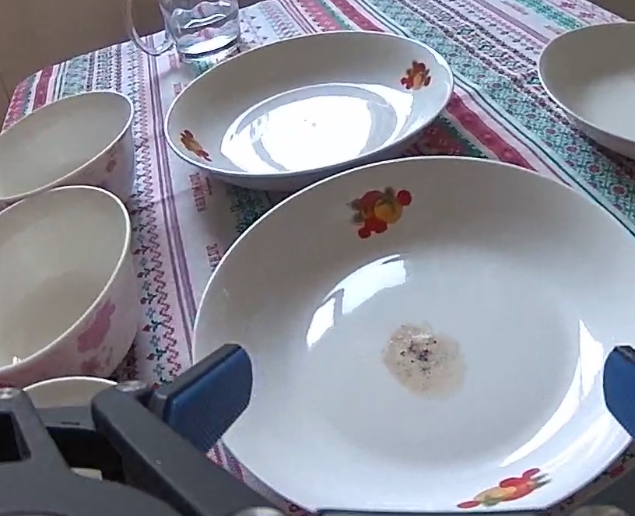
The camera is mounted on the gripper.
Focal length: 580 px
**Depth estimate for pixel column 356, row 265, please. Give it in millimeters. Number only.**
271

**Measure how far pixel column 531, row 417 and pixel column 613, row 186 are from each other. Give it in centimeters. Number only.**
15.4

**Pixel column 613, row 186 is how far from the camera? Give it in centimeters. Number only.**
28.7

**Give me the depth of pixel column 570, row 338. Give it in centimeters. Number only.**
21.9

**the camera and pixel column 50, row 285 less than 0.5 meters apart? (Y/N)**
Y.

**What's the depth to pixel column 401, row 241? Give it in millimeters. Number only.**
276

